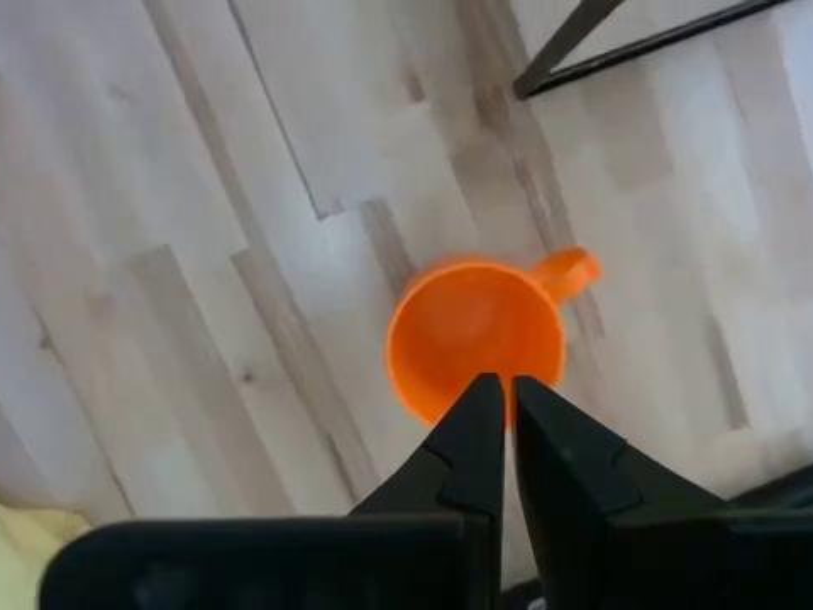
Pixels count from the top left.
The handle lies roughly 0.175 m from the fingertips.
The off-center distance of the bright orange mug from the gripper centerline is 0.006 m left.
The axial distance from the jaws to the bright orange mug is 0.225 m.
